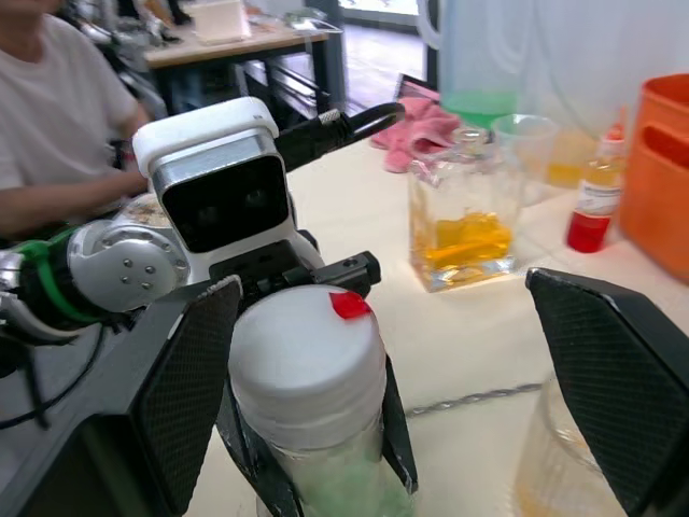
Which way, left or right, should you tell someone standing in front of the camera and facing it to turn so the bottle located at (601, 175) is straight ahead? -> left
For someone facing the camera, would it be right to tell them the white cap located at (307, 366) is on their right compared to the bottle located at (601, 175)? -> yes
Rotate this image 180 degrees: would the bottle located at (601, 175) then appear higher than the white cap located at (307, 366)? -> no
First claim: the bottle located at (601, 175) is not nearer the camera than the white cap located at (307, 366). Second claim: the white cap located at (307, 366) is not nearer the camera than the bottle located at (601, 175). Which is accurate, the second claim or the first claim? -> the first claim
